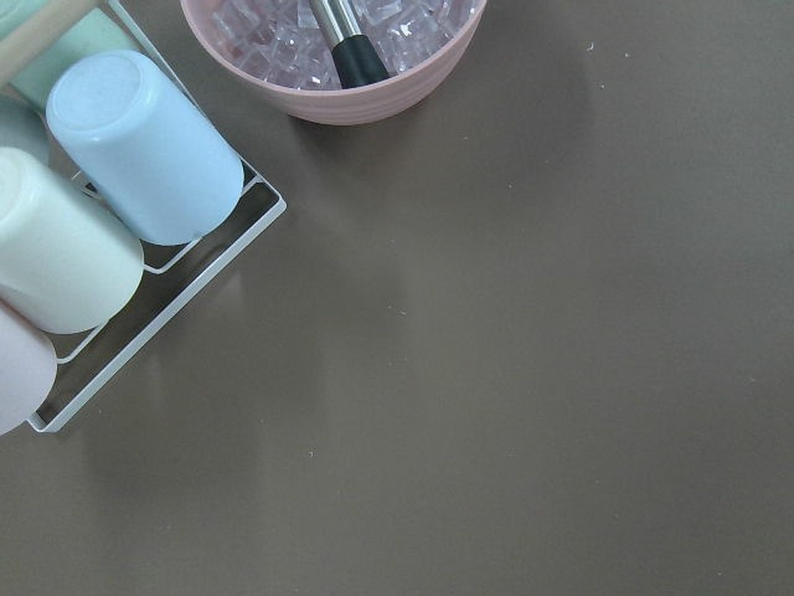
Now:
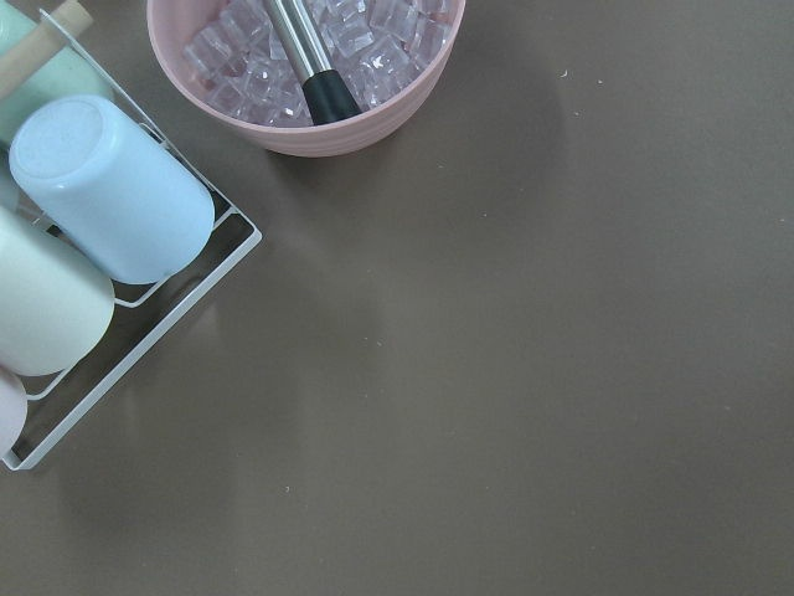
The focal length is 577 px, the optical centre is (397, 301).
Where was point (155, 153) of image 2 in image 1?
[188, 111]
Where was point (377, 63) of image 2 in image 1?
[406, 31]
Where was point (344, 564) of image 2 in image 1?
[366, 529]
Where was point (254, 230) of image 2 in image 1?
[279, 199]
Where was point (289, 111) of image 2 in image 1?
[316, 79]
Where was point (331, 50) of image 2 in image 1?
[360, 16]
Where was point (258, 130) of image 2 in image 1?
[288, 93]
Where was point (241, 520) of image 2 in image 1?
[264, 485]
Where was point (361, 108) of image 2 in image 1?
[390, 73]
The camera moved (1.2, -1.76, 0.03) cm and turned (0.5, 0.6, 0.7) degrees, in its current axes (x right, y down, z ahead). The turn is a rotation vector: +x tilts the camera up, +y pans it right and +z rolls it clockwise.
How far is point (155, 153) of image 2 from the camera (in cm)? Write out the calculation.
In image 1: (188, 111)
Lens distortion: small
Corrected for the turn = (188, 111) rotated by (-0.5, -0.6, -0.7) degrees = (179, 118)
Disparity in y = 118 − 153 = -35 px
Pixels from centre = 118 − 301 = -183 px
Depth = (focal length × move down − pixels from centre × move ahead) ÷ disparity = (577 × (-1.76) − (-183) × 0.03) ÷ (-35) = (-1015.52 − (-5.49)) ÷ (-35) = -1010.03 ÷ (-35) = 28.9 cm
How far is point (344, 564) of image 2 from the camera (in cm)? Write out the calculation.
In image 1: (366, 529)
Lens distortion: small
Corrected for the turn = (366, 529) rotated by (-0.5, -0.6, -0.7) degrees = (363, 535)
Disparity in y = 535 − 564 = -29 px
Pixels from centre = 535 − 301 = 234 px
Depth = (focal length × move down − pixels from centre × move ahead) ÷ disparity = (577 × (-1.76) − 234 × 0.03) ÷ (-29) = (-1015.52 − 7.02) ÷ (-29) = -1022.54 ÷ (-29) = 35.3 cm
